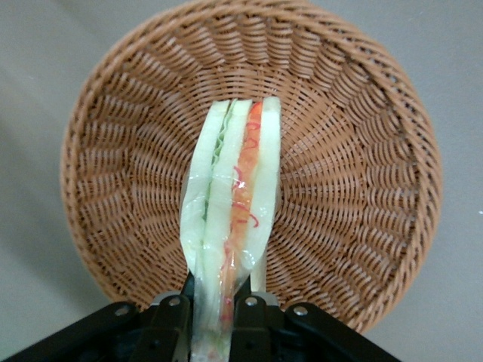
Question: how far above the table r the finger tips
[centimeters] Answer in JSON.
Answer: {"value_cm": 12.4}

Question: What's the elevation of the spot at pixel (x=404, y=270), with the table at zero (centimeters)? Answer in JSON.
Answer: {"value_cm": 6.0}

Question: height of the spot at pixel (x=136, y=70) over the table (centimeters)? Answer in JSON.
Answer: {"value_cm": 4.2}

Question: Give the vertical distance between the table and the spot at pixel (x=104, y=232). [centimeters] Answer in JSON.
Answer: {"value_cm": 3.9}

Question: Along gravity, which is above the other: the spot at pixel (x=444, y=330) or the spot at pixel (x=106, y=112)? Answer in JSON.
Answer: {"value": "spot at pixel (x=106, y=112)"}

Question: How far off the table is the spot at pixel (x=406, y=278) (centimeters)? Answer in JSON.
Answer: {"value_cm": 5.8}

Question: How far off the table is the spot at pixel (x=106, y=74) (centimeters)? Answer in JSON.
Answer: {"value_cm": 5.5}

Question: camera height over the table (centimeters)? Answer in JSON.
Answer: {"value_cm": 26.9}

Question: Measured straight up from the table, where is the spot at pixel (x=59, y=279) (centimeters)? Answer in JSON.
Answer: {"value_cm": 0.0}

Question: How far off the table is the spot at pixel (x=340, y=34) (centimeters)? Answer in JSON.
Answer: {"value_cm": 5.4}

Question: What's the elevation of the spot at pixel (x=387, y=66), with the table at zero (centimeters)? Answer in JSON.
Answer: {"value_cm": 5.5}

